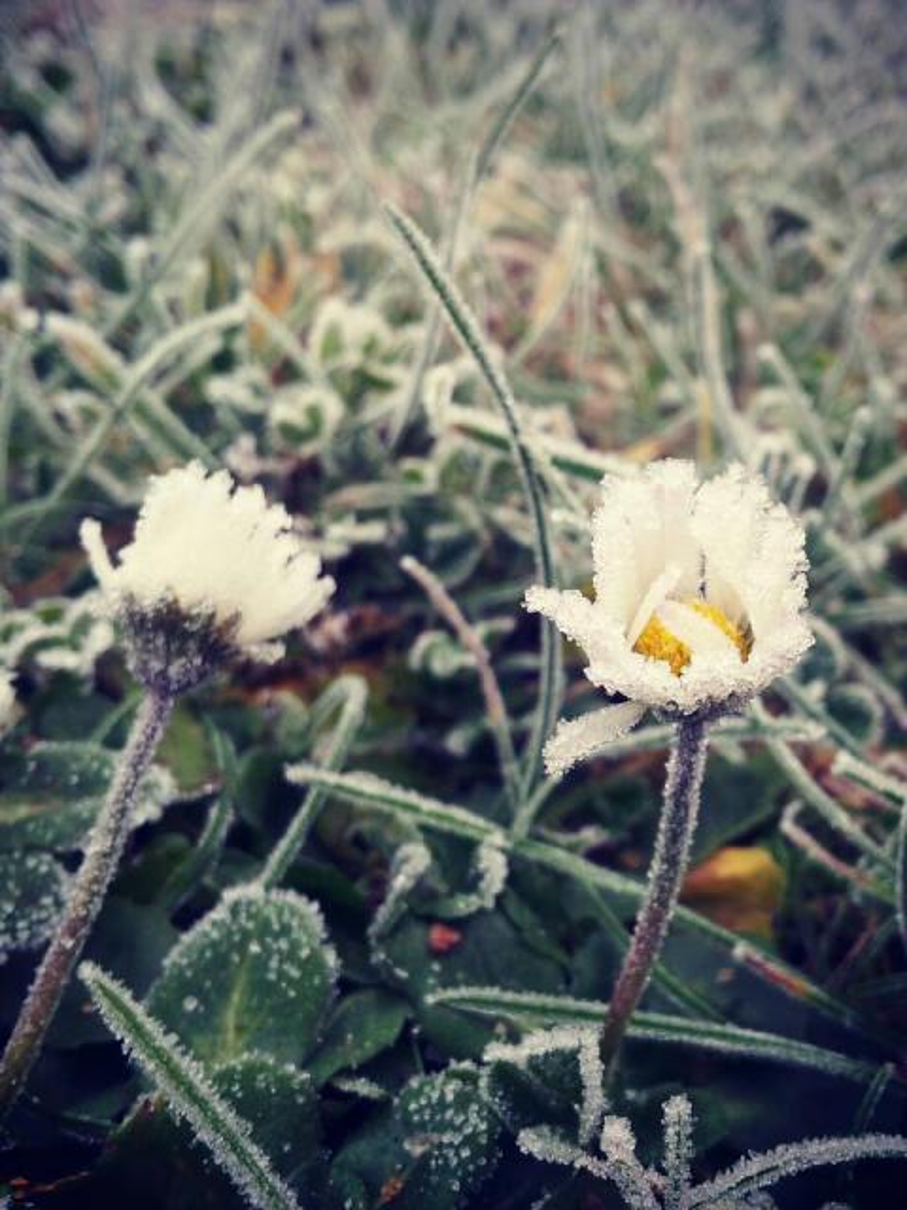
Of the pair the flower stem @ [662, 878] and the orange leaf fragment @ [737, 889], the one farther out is the orange leaf fragment.
